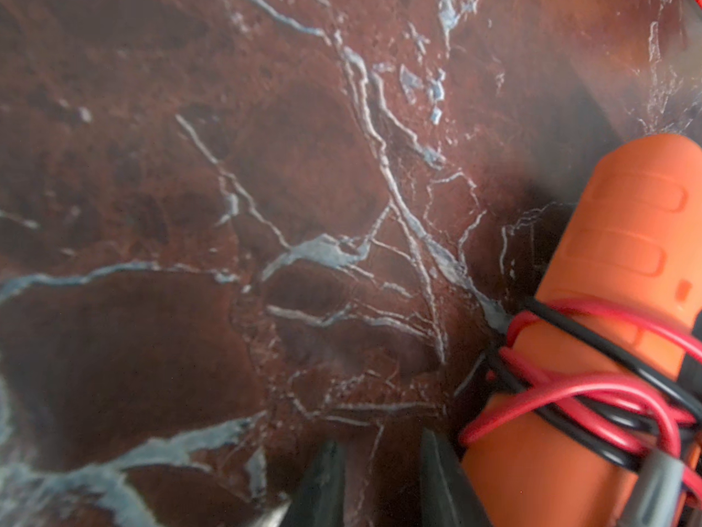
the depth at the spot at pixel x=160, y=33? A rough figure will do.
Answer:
8cm from the camera.
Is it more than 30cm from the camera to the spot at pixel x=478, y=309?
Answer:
No.
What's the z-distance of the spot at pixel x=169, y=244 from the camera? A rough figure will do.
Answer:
I'd say 8cm.
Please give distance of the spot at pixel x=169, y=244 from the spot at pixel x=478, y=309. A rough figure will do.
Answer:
About 9cm.
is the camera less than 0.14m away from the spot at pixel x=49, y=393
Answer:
Yes.
